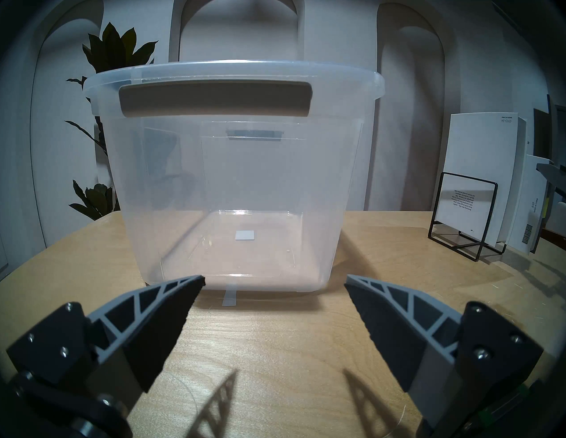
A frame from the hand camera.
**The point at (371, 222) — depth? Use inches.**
About 20.6 in from the camera.

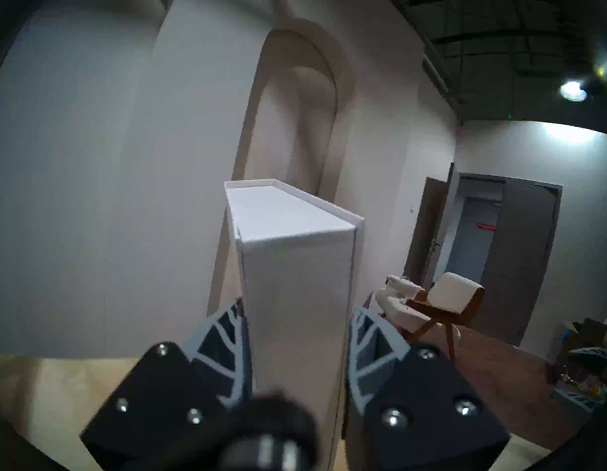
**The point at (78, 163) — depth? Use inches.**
About 35.5 in from the camera.

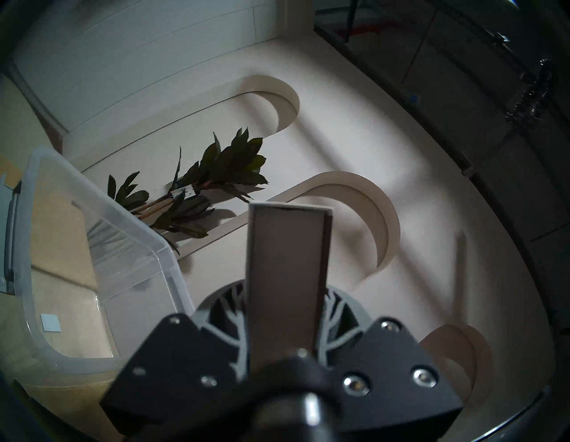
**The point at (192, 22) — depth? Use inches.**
About 60.9 in from the camera.

